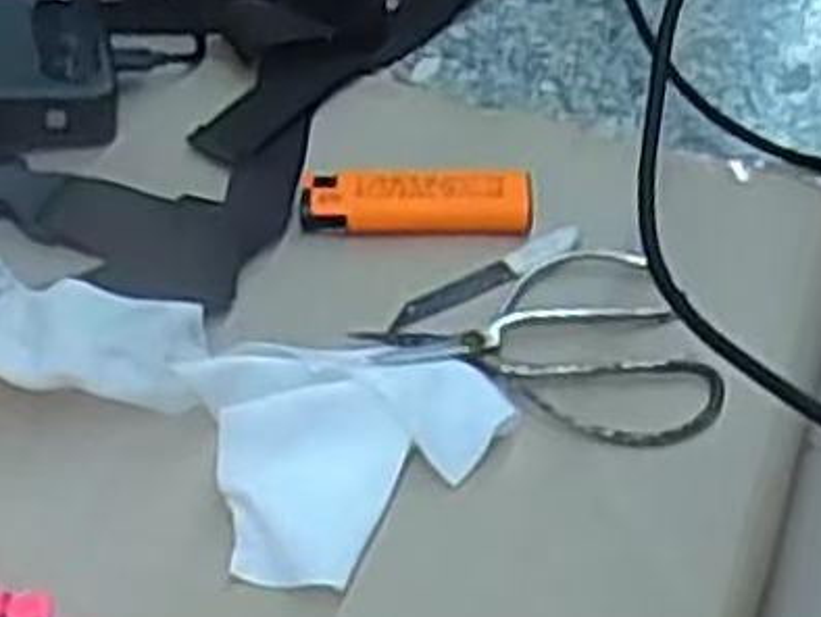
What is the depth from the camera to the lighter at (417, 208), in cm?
50.6
